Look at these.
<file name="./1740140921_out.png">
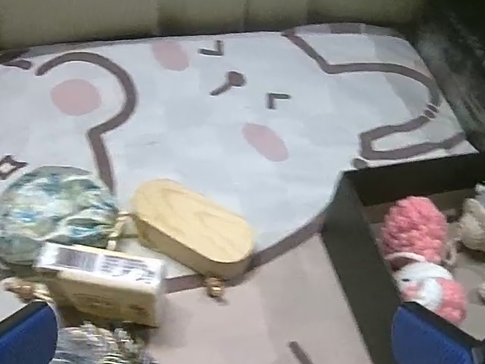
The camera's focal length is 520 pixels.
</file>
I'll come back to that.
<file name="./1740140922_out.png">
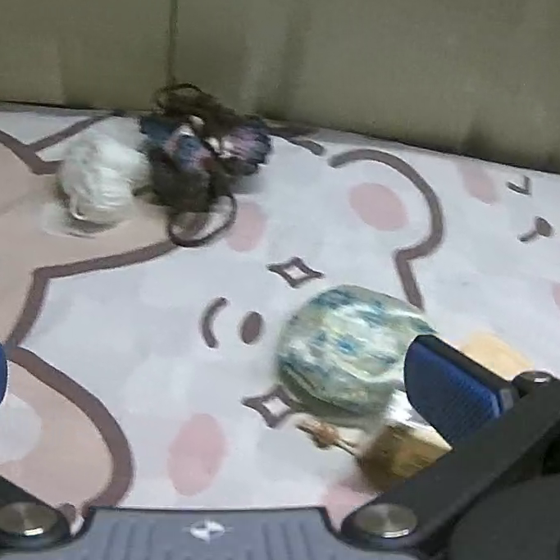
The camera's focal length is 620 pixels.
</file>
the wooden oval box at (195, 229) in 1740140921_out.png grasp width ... 4.9 cm.
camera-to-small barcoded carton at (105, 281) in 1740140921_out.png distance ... 28.9 cm.
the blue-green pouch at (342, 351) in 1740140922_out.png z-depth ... 33.5 cm.
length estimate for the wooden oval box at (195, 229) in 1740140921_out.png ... 9.4 cm.
